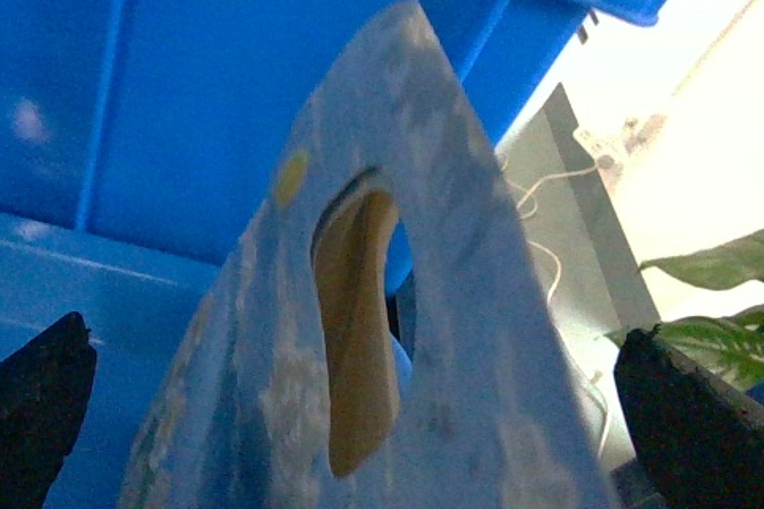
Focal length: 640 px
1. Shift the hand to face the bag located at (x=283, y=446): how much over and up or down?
12 millimeters left, 17 millimeters down
